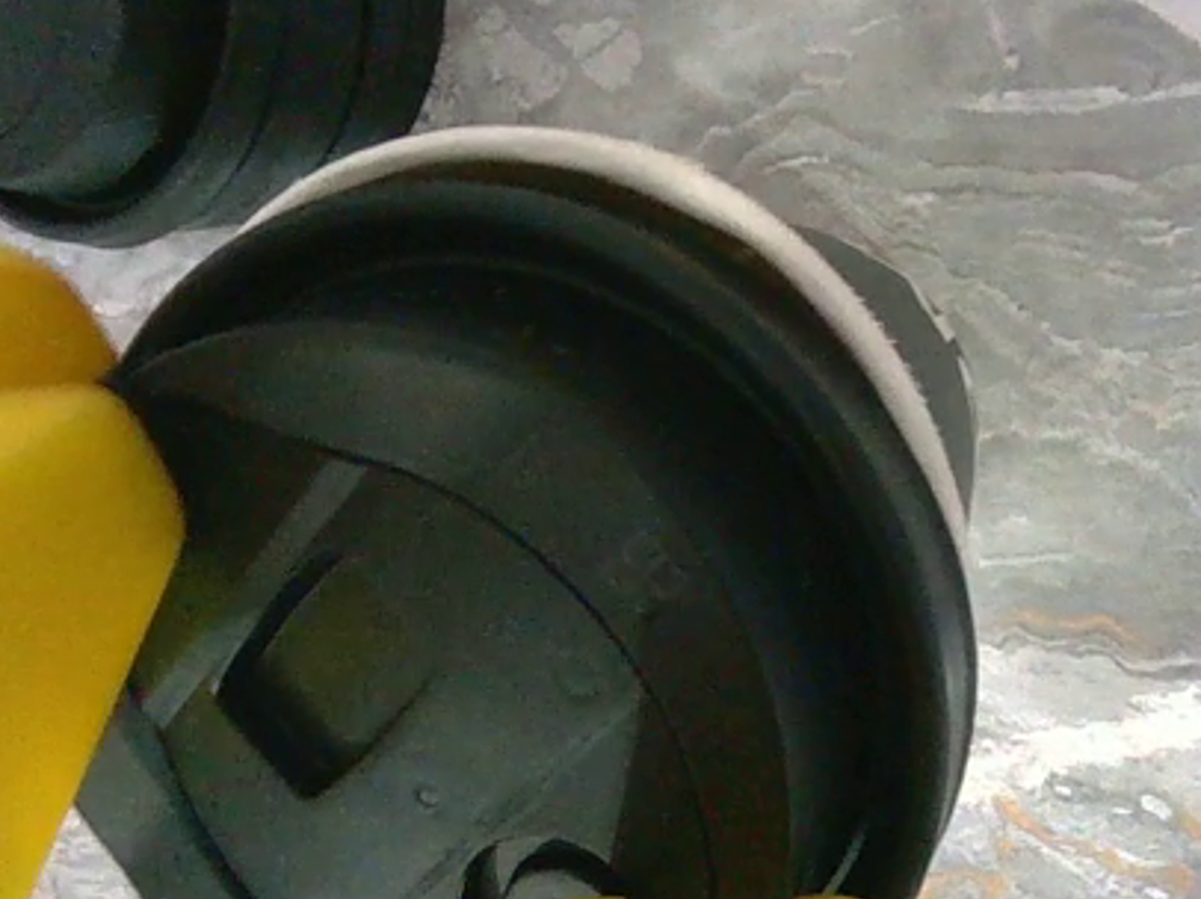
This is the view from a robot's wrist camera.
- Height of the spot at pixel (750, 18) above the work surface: 0 mm
